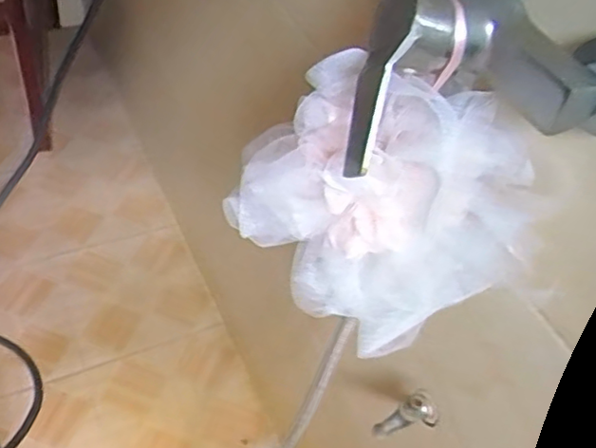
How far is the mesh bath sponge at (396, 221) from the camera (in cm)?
43.7
